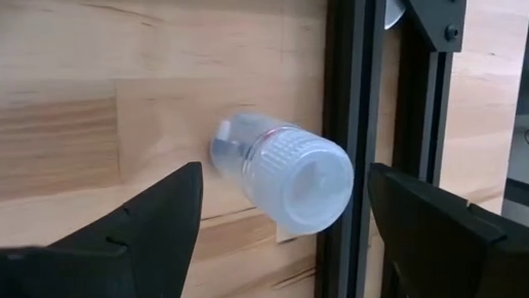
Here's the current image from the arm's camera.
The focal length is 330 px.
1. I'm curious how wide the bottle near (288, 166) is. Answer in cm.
2.9 cm or so.
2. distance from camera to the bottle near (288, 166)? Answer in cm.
I'd say 10.1 cm.
